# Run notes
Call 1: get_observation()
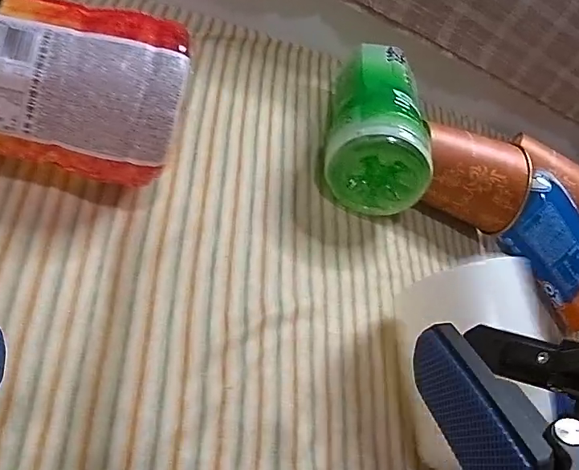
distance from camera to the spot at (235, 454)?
It's 197 millimeters away.

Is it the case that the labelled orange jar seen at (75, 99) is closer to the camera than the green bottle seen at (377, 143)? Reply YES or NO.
YES

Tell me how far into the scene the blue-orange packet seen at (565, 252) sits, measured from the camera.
The camera is 335 millimeters from the blue-orange packet seen at (565, 252).

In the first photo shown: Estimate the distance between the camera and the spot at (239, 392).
214 millimeters.

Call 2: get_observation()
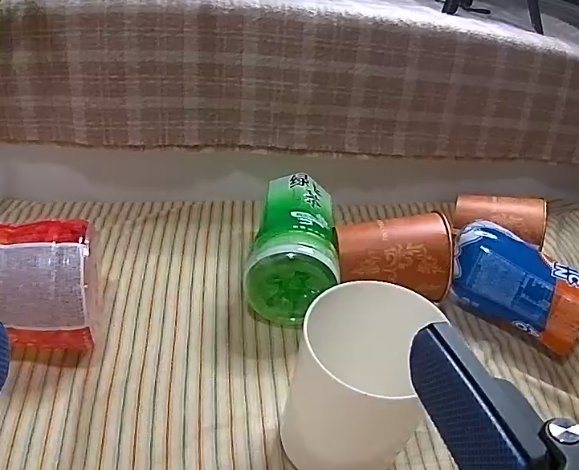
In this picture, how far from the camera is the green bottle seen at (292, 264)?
320 millimeters.

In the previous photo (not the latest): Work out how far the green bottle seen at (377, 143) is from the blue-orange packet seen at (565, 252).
Roughly 187 millimeters.

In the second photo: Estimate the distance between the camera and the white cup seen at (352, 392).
Roughly 196 millimeters from the viewpoint.

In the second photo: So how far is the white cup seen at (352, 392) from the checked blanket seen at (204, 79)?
approx 290 millimeters

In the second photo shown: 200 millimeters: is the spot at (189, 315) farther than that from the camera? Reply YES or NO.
YES

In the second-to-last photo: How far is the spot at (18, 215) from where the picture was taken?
Maybe 205 millimeters.

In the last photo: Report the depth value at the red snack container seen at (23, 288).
The red snack container seen at (23, 288) sits about 248 millimeters away.

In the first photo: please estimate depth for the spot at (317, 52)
The depth is 398 millimeters.

